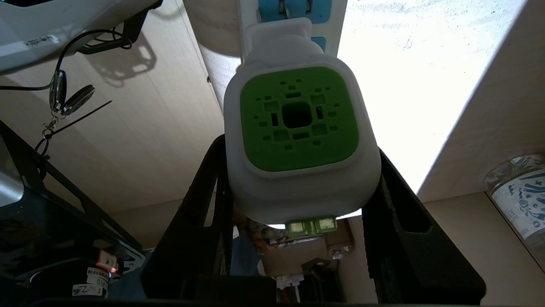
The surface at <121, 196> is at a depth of 1.57 meters.
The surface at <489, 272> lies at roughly 0.33 meters from the camera.
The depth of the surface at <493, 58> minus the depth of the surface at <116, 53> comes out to -0.75 meters.
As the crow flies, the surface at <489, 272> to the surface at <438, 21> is 0.31 meters.
